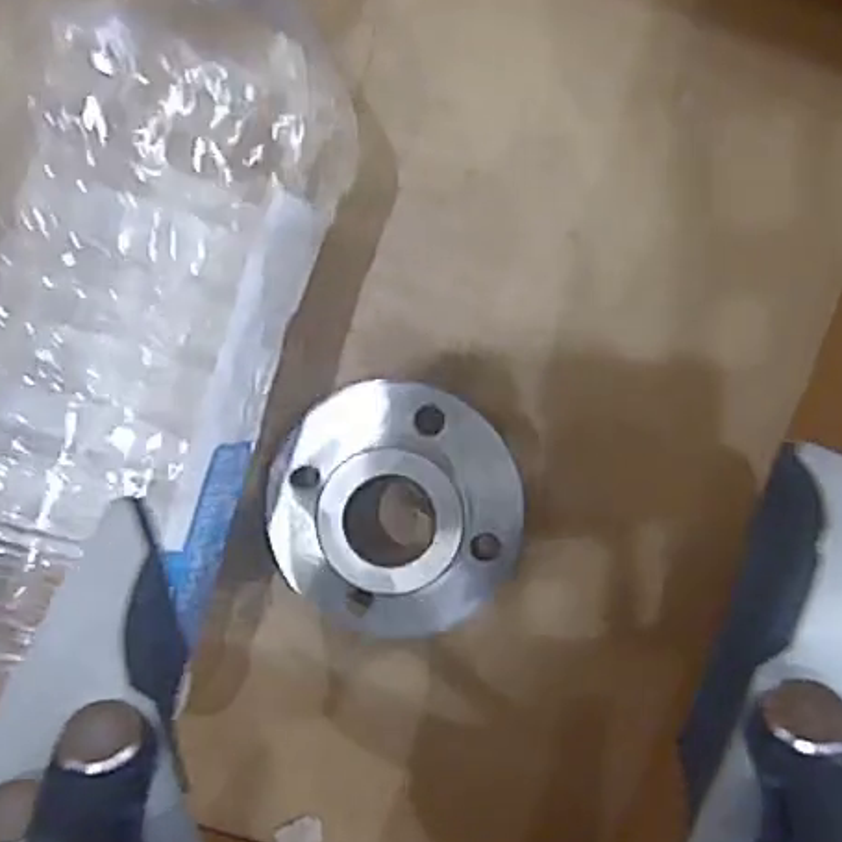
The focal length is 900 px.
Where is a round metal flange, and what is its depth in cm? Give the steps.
Position in the image: (391, 504)
Edge pixels: (295, 429), (496, 586)
Size in pixels = √((496 − 295)² + (586 − 429)²) = 255 px
True size ≈ 5.7 cm
Depth = focal length × true size ÷ size in pixels = 900 × 5.7 ÷ 255 = 20.1 cm
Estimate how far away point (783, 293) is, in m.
0.190
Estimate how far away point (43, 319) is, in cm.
15.3
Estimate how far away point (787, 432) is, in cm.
19.7
